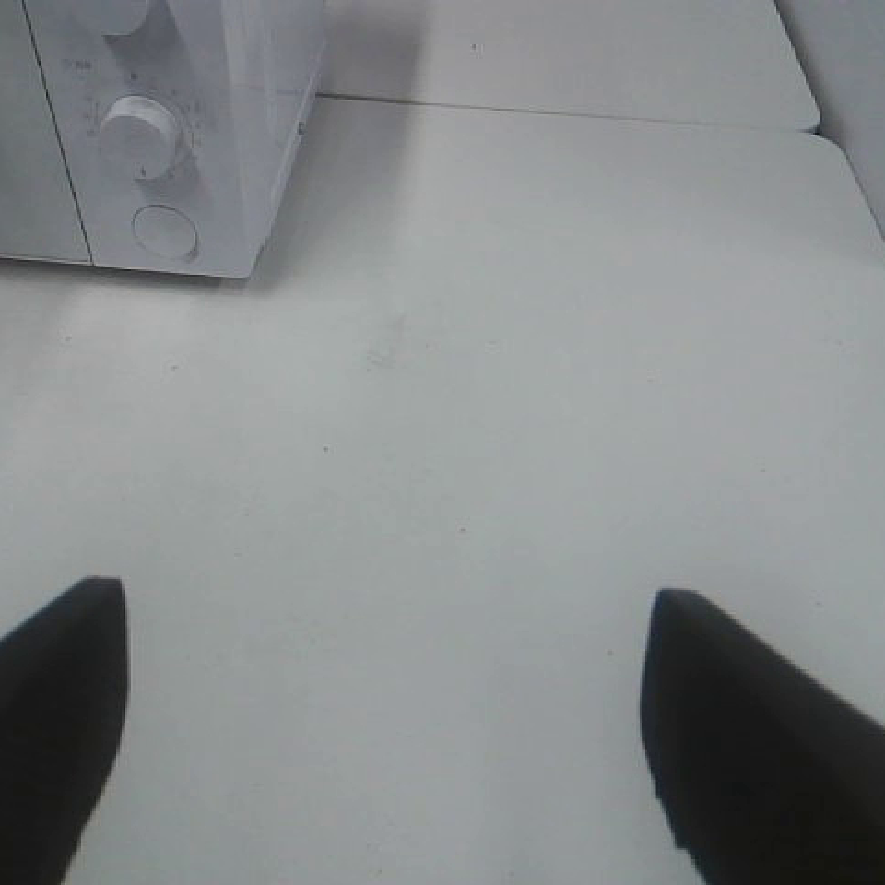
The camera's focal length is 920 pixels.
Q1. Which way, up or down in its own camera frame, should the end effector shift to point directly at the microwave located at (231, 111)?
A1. Up

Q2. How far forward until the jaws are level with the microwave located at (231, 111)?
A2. Approx. 14.8 inches

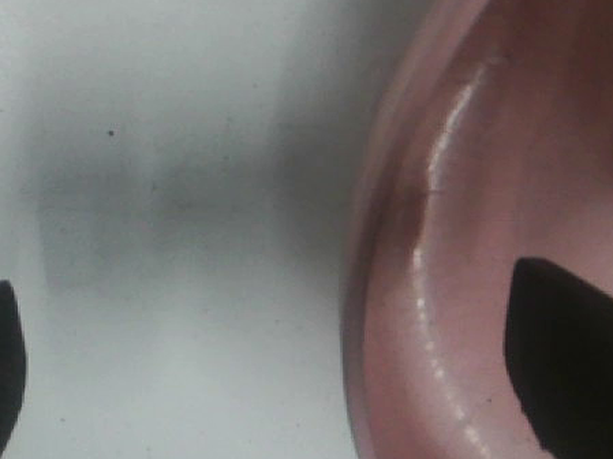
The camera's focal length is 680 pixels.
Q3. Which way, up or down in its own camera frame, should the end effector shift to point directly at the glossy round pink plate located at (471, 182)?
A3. Up

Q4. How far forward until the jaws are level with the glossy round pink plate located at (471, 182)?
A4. Approx. 0.7 inches

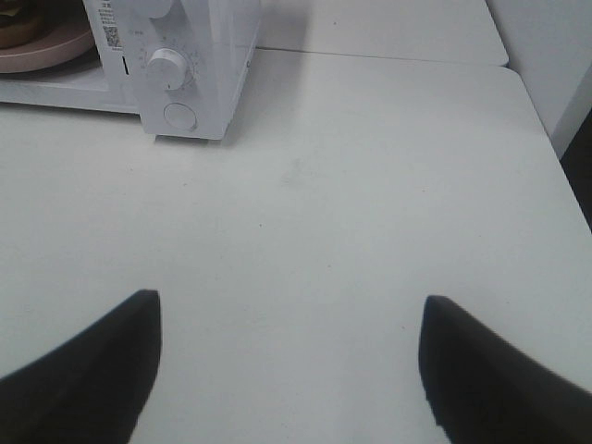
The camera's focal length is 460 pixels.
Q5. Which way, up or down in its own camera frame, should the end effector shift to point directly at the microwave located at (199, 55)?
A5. Up

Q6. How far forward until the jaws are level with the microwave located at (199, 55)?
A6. Approx. 14.8 inches

